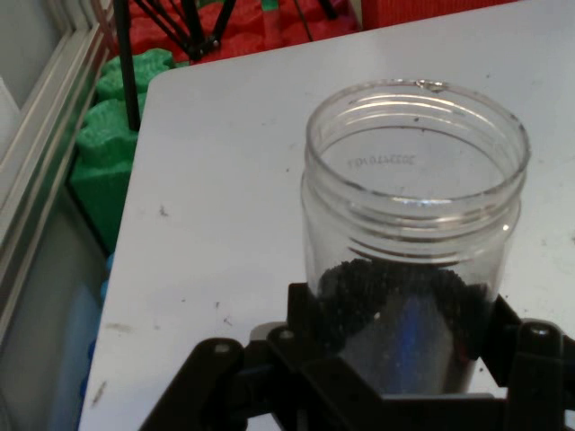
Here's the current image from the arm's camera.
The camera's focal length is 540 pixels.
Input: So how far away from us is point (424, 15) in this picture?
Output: roughly 77.3 cm
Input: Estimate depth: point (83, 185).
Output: roughly 74.6 cm
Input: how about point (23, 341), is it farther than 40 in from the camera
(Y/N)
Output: N
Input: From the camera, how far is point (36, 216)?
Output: roughly 60.9 cm
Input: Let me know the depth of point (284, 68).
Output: roughly 68.3 cm
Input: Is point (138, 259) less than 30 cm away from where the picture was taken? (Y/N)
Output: N
